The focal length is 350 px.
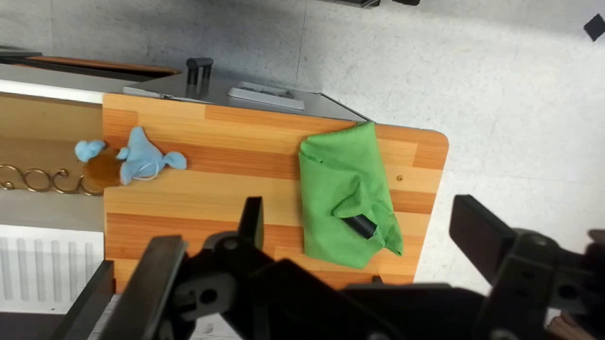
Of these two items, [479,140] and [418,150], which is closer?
[418,150]

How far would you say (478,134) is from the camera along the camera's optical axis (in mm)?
1025

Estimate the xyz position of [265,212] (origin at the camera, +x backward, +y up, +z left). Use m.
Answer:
(-0.429, -0.051, 0.046)

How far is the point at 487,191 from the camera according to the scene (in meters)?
1.087

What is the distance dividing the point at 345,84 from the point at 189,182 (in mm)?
647

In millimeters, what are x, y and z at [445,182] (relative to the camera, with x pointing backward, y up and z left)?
(-1063, -36, -438)

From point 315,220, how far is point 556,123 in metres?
0.992

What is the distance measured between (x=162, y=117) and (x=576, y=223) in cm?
134.0

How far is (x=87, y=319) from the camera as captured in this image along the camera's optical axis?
381mm

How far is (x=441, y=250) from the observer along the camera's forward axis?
45.09 inches

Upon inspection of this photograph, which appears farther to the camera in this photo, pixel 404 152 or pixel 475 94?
pixel 475 94

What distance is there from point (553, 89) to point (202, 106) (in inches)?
41.50

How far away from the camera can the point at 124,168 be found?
0.351 meters

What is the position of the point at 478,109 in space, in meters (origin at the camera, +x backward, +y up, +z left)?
(-1.003, 0.178, -0.507)

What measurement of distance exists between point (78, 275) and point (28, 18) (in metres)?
0.722

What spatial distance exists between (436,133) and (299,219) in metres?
0.198

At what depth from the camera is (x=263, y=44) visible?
89.7 cm

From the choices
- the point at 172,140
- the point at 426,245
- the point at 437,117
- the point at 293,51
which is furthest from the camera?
the point at 426,245

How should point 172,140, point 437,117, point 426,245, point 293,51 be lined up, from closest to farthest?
point 172,140 < point 293,51 < point 437,117 < point 426,245

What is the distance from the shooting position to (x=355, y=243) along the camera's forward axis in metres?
0.426

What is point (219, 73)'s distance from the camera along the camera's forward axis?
2.983ft

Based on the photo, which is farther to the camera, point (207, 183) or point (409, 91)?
point (409, 91)

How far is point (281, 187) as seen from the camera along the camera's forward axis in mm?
422
